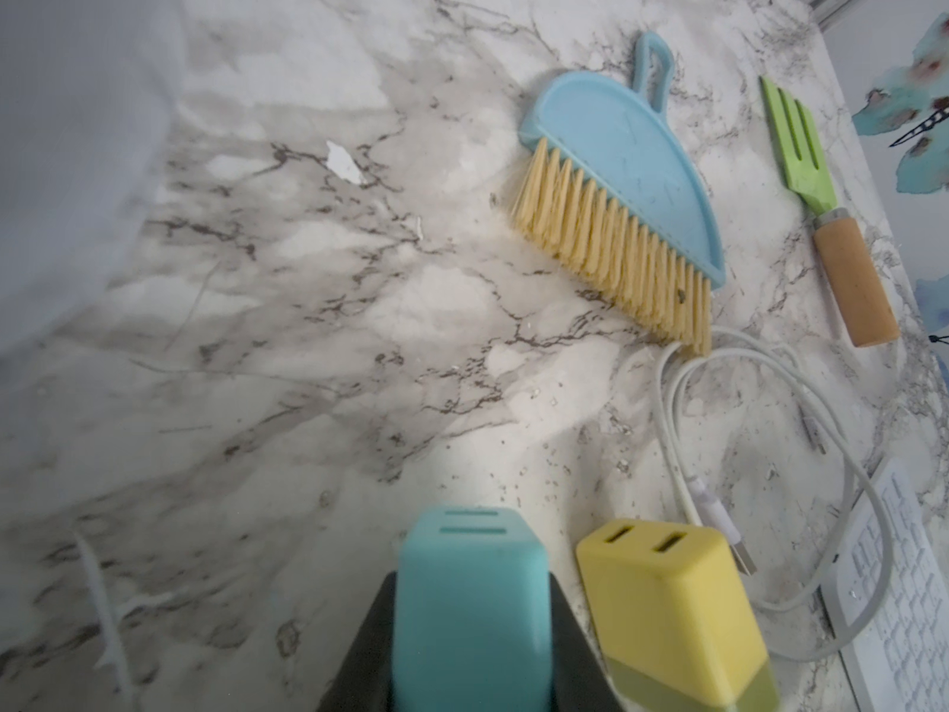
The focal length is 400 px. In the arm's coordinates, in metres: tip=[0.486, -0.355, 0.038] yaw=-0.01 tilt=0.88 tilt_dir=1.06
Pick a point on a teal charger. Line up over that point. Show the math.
Teal charger: at (471, 586)
Where the gripper would land: (427, 573)
Offset right in the image ≈ -0.014 m (measured parallel to the ground, though from here the point appears right of the landing spot)
Offset up in the image ≈ 0.008 m (measured parallel to the ground, though from here the point appears below the landing spot)
Image right, in the arm's axes = (cos(yaw), sin(yaw)) = (cos(-0.01), sin(-0.01)) = (1.000, -0.010)
Image up, in the arm's axes = (-sin(yaw), cos(yaw)) = (0.010, 1.000)
Move = offset right × image right + offset up × image up = -0.014 × (1.000, -0.010) + 0.008 × (0.010, 1.000) = (-0.014, 0.008) m
Target = tip + move = (0.486, -0.355) + (-0.014, 0.008) = (0.472, -0.347) m
Length of the move = √((-0.014)² + 0.008²) = 0.016 m
Lined up before moving (within 0.02 m)? 0.016 < 0.02, so yes
